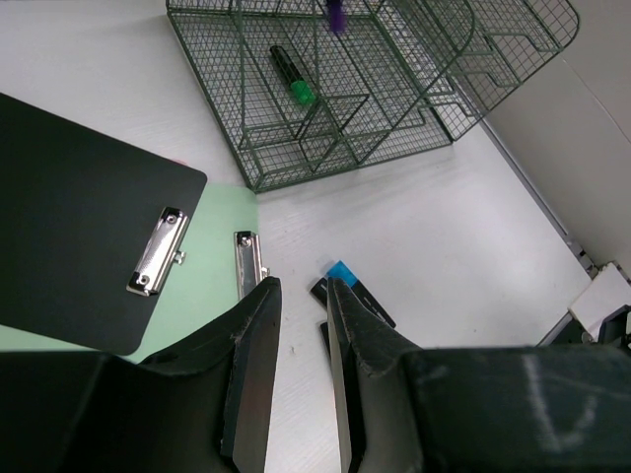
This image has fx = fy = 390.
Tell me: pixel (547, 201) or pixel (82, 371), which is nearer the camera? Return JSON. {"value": "pixel (82, 371)"}
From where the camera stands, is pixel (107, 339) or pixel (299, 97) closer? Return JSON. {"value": "pixel (107, 339)"}
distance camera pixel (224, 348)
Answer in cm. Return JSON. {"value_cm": 8.0}
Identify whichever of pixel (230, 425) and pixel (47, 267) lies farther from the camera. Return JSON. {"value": "pixel (47, 267)"}
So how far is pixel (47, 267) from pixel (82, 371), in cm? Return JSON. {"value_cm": 39.3}
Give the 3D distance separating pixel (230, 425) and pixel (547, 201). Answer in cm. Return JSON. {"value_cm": 84.4}
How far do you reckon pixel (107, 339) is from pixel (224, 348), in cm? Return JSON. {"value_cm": 32.6}
